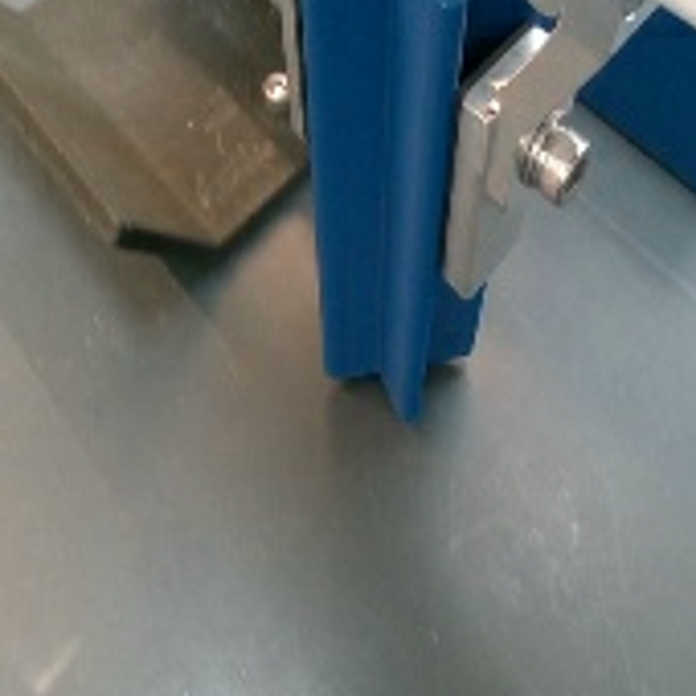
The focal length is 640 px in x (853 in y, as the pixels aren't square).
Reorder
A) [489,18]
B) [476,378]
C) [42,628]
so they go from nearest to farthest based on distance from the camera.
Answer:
[489,18] < [42,628] < [476,378]

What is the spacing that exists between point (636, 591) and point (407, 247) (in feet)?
0.304

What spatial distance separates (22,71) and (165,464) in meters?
0.102

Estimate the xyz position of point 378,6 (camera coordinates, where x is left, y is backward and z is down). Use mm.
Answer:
(-5, -111, -46)

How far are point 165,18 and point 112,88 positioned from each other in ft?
0.105

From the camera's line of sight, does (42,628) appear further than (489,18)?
Yes

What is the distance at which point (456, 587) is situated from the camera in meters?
0.165

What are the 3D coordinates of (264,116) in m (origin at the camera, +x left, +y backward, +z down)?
(0.029, -0.218, -0.060)

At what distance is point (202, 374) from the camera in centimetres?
18.8

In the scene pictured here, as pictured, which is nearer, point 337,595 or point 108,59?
point 337,595

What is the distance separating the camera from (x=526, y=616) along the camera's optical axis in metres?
0.162

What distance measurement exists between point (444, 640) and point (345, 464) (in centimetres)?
4.3

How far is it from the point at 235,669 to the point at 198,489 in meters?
0.037

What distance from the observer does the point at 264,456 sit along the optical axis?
0.178 metres

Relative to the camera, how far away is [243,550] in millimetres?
168

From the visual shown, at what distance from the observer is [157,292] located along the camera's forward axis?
199 mm

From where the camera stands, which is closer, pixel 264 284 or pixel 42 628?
pixel 42 628

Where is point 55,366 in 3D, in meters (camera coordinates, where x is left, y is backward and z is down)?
(0.085, -0.189, 0.004)

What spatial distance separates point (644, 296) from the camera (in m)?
0.199

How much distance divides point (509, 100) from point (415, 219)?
2.9 cm

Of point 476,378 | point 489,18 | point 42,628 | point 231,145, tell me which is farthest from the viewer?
point 231,145

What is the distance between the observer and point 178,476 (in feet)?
0.577

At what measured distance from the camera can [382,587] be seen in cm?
16.5
